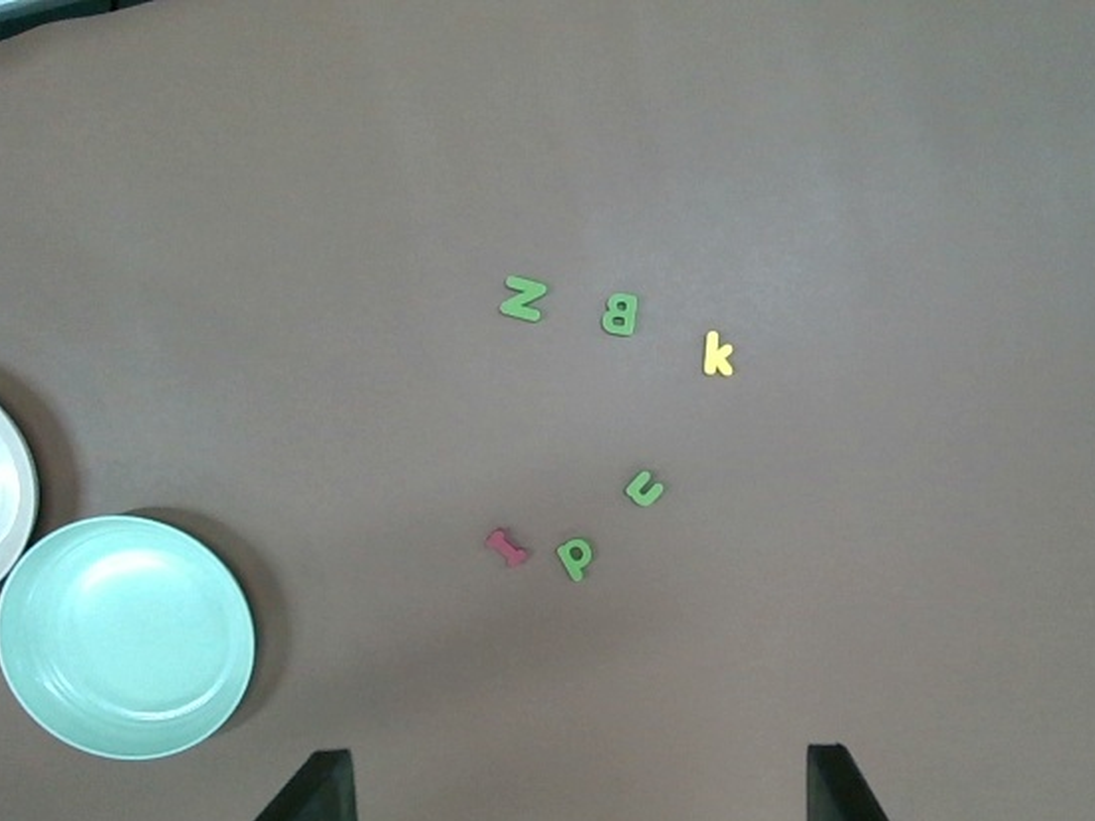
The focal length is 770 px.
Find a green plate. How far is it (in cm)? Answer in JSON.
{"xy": [123, 623], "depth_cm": 61.9}
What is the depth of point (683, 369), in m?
0.610
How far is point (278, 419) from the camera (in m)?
0.606
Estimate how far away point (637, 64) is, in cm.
58.0
